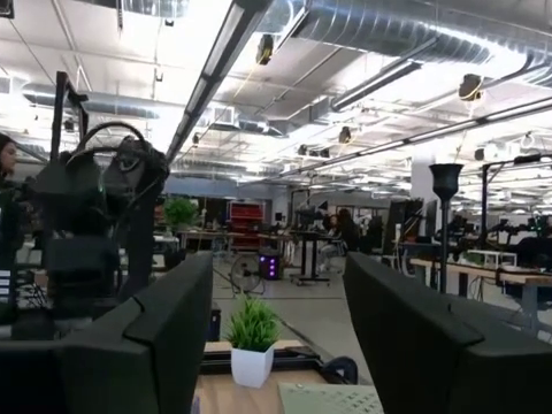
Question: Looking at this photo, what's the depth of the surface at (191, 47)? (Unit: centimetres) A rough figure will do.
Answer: 379cm

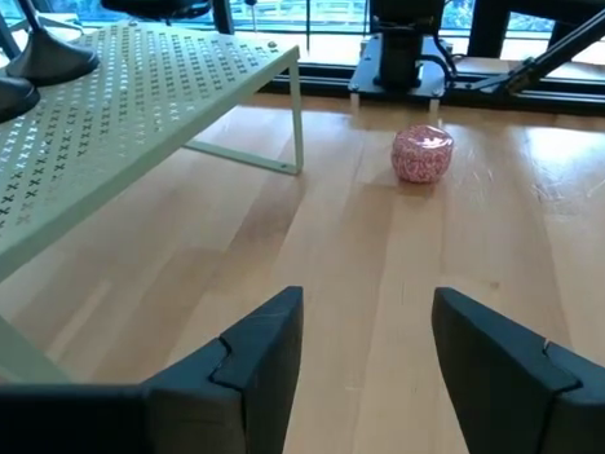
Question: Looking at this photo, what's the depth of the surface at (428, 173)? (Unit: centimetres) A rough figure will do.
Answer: 42cm

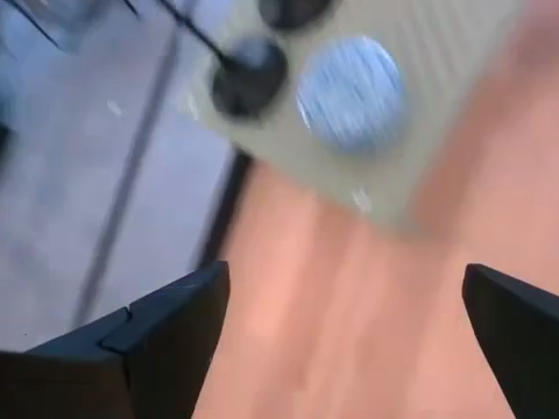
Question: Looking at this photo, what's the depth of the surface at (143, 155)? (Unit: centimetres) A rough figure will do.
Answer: 181cm

